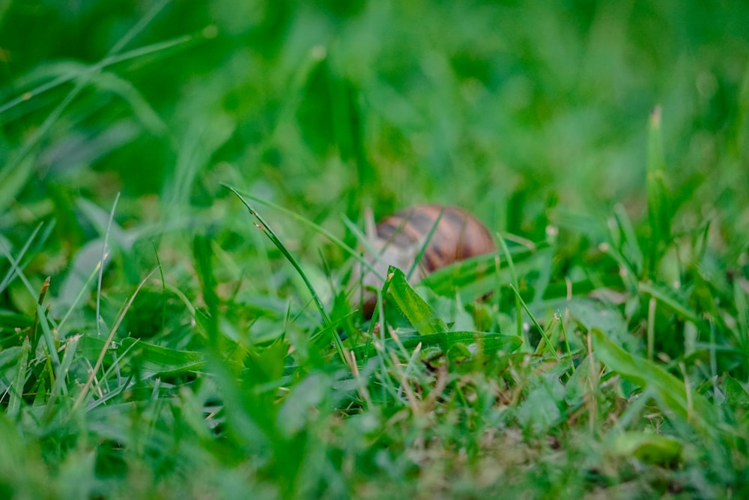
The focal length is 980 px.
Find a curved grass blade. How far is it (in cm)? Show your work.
Position in the image: (299, 271)
Edges: (230, 186), (345, 361)
Size in pixels = sqrt((345 - 230)**2 + (361 - 186)**2) = 209 px
Real size ~ 4.4 cm
Depth = focal length * real size / size in pixels = 980 * 4.4 / 209 = 20.6 cm
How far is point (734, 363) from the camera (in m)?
0.220
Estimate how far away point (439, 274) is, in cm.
24.0
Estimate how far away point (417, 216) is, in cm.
25.3
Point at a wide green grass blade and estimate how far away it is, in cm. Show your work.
Position in the image: (657, 384)
Edges: (592, 337), (714, 427)
Size in pixels = sqrt((714 - 592)**2 + (427 - 337)**2) = 152 px
Real size ~ 3.0 cm
Depth = focal length * real size / size in pixels = 980 * 3.0 / 152 = 19.3 cm
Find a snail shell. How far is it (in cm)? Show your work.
Position in the image: (414, 236)
Edges: (360, 269), (480, 221)
Size in pixels = sqrt((480 - 360)**2 + (269 - 221)**2) = 129 px
Real size ~ 3.3 cm
Depth = focal length * real size / size in pixels = 980 * 3.3 / 129 = 25.1 cm
